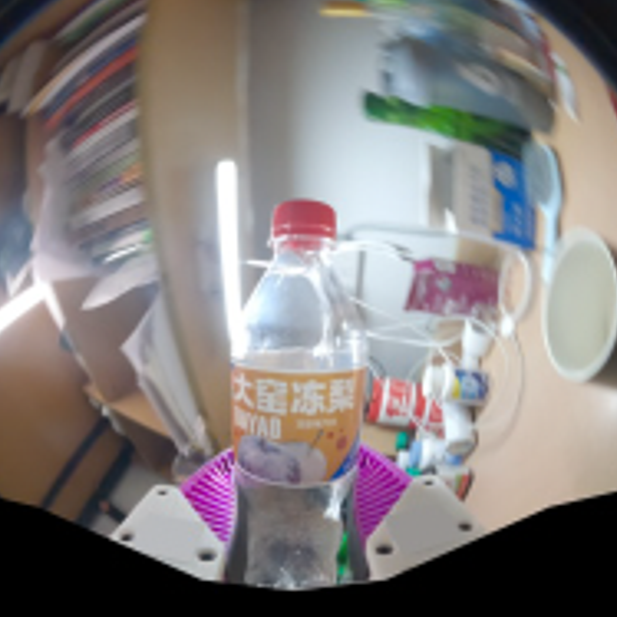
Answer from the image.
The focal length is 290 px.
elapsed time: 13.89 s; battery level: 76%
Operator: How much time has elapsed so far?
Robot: 13.89 s
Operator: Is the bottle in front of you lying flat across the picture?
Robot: No, it's upright in the picture.
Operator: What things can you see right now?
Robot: A bottle, papers, a light strip, white cables, small containers, a pale round container and gripper fingers.
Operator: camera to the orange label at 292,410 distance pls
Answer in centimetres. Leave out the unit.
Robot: 8
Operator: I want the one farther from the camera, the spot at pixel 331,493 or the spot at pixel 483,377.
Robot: spot at pixel 483,377
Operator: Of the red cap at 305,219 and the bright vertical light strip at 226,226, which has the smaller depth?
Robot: red cap
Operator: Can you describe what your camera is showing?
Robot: A clear plastic drink bottle stands between my purple-ribbed gripper fingers, with a cluttered desk and stacks of papers appearing sideways behind it.
